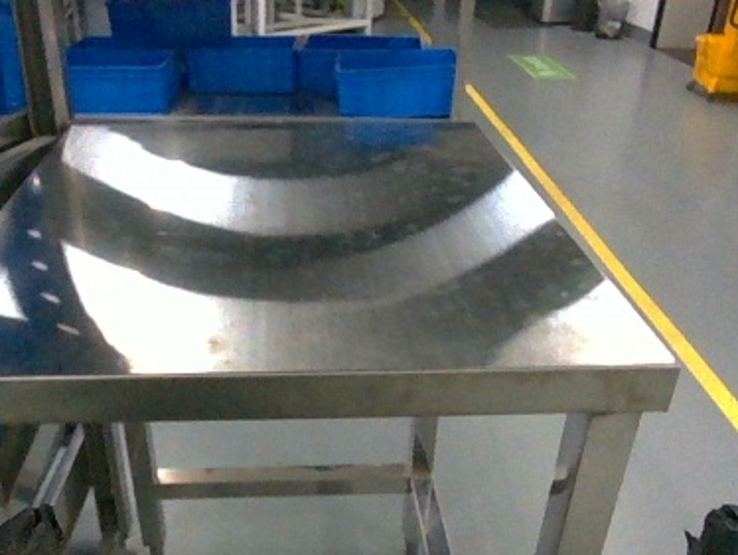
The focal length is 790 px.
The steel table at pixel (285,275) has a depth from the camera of 66 cm.
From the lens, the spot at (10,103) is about 102 cm away.
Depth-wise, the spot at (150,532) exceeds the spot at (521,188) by 43 cm.
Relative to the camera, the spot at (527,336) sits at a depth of 57 cm.
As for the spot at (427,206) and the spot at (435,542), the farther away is the spot at (435,542).
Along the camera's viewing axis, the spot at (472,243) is 73 cm out.
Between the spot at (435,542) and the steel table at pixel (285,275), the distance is 68 cm.
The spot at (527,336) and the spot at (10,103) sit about 78 cm from each other.
